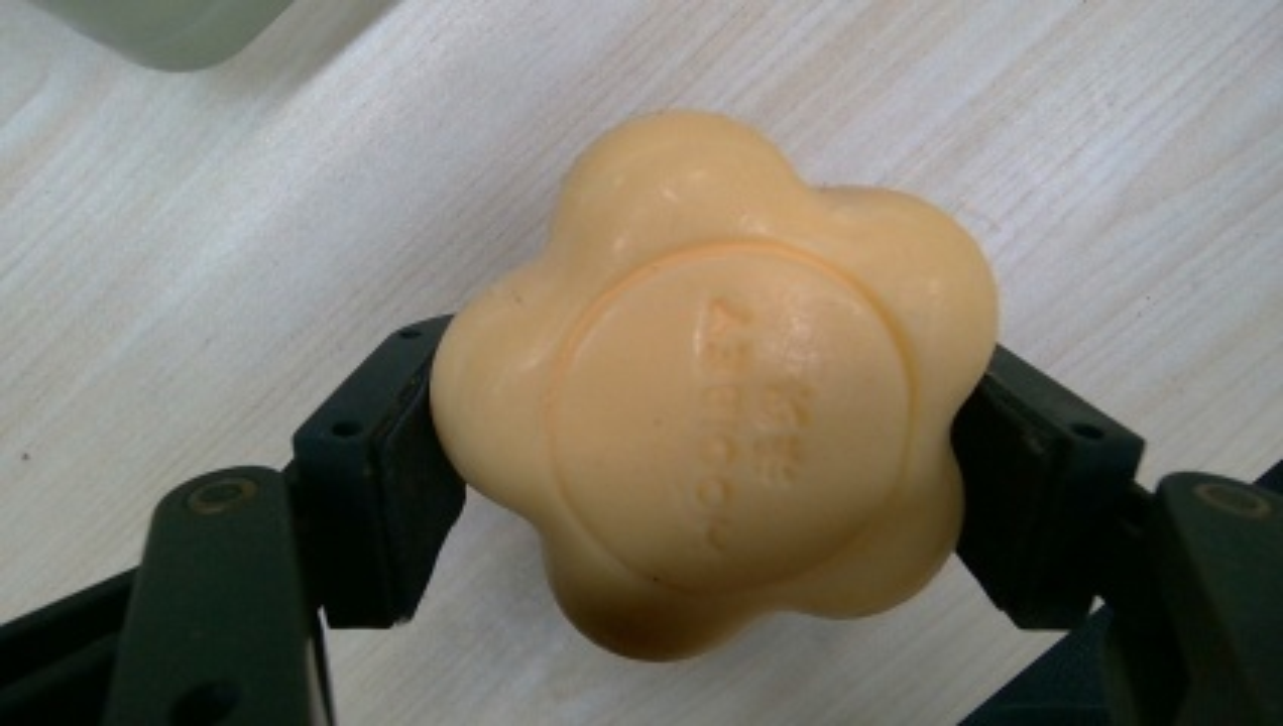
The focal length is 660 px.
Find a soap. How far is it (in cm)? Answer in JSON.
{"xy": [706, 379], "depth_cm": 6.8}
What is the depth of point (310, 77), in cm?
12.7
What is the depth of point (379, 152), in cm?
13.0
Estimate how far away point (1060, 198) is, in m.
0.136
